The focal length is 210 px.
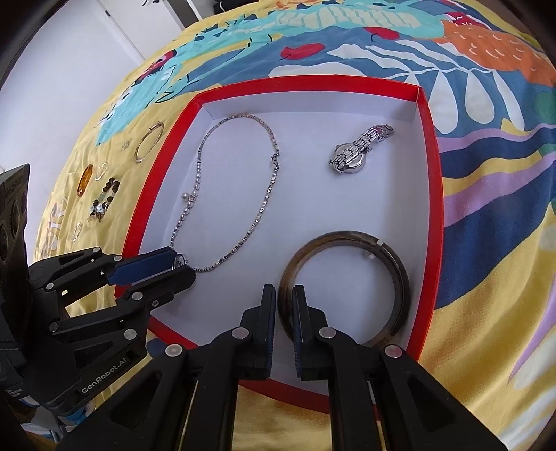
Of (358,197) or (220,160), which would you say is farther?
(220,160)

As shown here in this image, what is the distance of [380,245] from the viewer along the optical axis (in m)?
0.114

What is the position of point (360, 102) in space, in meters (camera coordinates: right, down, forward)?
(0.061, -0.106, 0.138)

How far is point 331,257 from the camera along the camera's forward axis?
12.6cm

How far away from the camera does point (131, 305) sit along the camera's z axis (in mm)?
91

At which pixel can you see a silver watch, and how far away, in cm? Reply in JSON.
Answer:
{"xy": [357, 152], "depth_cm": 13.6}

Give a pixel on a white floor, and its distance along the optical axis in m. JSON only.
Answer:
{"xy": [313, 195], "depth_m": 0.143}

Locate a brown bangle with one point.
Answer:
[393,257]

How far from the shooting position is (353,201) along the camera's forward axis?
13.3 centimetres

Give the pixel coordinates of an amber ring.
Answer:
(84, 180)

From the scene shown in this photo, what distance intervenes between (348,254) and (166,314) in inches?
5.75

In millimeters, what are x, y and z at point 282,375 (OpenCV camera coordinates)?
(0, 86, 111)

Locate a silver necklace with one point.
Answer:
(268, 195)

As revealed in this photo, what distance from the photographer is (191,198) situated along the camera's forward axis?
6.80 inches

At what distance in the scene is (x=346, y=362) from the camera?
62 millimetres

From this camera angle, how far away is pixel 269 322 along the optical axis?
8.8 cm

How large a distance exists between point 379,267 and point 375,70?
203 mm

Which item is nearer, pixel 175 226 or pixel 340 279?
pixel 340 279

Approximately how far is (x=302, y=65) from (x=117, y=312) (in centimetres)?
28.8

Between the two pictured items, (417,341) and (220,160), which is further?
(220,160)

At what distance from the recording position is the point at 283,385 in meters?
0.090

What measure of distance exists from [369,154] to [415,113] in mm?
55
